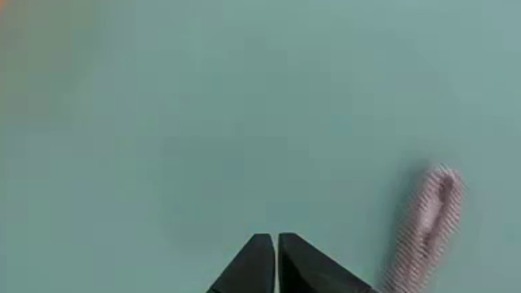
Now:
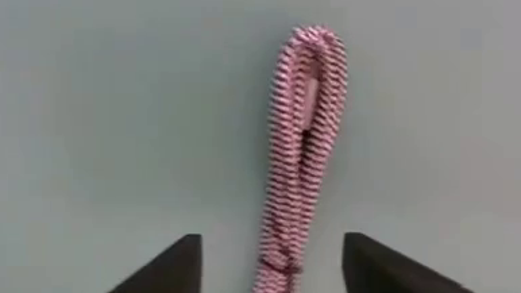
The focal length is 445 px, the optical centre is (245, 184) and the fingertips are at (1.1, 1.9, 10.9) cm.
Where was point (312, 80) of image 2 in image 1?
[439, 201]
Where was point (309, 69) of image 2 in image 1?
[439, 194]
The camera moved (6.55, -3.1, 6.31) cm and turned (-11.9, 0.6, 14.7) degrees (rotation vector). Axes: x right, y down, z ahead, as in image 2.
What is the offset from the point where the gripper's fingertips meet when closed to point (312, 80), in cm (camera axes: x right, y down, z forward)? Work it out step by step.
In image 1: (439, 201)
Lens distortion: small
With the camera's turn undone = (439, 201) rotated by (11.9, -0.6, -14.7) degrees = (424, 58)
Parallax in x = 424 - 312 = 112 px
Pixels from centre = 424 - 245 = 179 px
Depth = (focal length · move right - pixels from centre · move ahead) / parallax = (445 · 6.55 - 179 · 6.31) / 112 = (2914.75 - 1129.49) / 112 = 1785.26 / 112 = 15.9 cm
Right of the camera = (x - centre x) · depth / focal length = (312 - 245) · 15.9 / 445 = 2.4 cm
Down from the camera = (y - centre y) · depth / focal length = (80 - 184) · 15.9 / 445 = -3.7 cm
From the fingertips = (right, down, depth) - fingertips = (2.4, -3.7, 15.9) - (1.1, 1.9, 10.9) = (1.3, -5.6, 5.0) cm
Is that point where the fingertips would close? no
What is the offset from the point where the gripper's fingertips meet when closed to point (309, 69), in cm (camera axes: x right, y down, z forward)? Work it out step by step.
In image 1: (439, 194)
Lens distortion: small
With the camera's turn undone = (439, 194) rotated by (11.9, -0.6, -14.7) degrees = (423, 51)
Parallax in x = 423 - 309 = 114 px
Pixels from centre = 423 - 245 = 178 px
Depth = (focal length · move right - pixels from centre · move ahead) / parallax = (445 · 6.55 - 178 · 6.31) / 114 = (2914.75 - 1123.18) / 114 = 1791.57 / 114 = 15.7 cm
Right of the camera = (x - centre x) · depth / focal length = (309 - 245) · 15.7 / 445 = 2.3 cm
Down from the camera = (y - centre y) · depth / focal length = (69 - 184) · 15.7 / 445 = -4.1 cm
From the fingertips = (right, down, depth) - fingertips = (2.3, -4.1, 15.7) - (1.1, 1.9, 10.9) = (1.2, -6.0, 4.8) cm
Is that point where the fingertips would close? no
